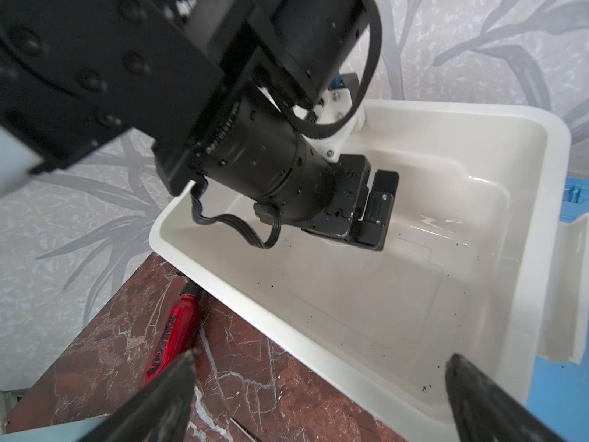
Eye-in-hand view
> The distance from the gripper fingertips to the red marker at [172, 336] is what?
33.3 cm
